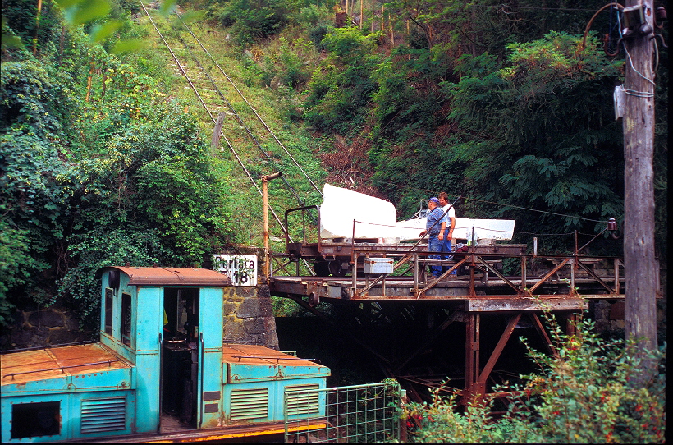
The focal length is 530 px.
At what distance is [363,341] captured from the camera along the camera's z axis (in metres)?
12.6

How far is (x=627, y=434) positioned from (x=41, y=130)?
11.2 meters

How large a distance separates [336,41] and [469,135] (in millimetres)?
10279

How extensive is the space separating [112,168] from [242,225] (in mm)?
4636

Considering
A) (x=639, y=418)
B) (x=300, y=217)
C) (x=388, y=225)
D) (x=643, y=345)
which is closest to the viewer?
(x=639, y=418)

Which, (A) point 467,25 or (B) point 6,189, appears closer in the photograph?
(B) point 6,189

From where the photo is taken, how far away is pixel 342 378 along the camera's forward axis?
44.0ft

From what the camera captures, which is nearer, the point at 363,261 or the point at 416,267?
the point at 416,267

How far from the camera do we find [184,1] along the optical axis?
1684 cm

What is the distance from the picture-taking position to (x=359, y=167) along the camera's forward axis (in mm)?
22016

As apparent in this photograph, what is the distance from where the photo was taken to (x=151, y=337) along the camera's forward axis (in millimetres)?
6891

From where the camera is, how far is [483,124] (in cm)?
1577

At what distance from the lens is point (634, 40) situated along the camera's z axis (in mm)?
7391

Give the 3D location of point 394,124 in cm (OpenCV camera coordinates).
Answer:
(238, -403, 2192)

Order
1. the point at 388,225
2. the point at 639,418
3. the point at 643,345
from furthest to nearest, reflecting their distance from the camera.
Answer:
the point at 388,225 > the point at 643,345 > the point at 639,418

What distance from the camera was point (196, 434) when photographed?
6.83m

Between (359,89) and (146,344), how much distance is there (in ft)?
64.0

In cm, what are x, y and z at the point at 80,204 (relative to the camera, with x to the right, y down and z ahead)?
(-516, -37, 1073)

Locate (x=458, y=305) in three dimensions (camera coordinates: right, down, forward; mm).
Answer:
(2278, 1557, 9969)

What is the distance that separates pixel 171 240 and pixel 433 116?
12.7 m

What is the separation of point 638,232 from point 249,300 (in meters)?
7.39

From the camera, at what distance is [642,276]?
289 inches

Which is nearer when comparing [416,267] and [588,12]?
[416,267]
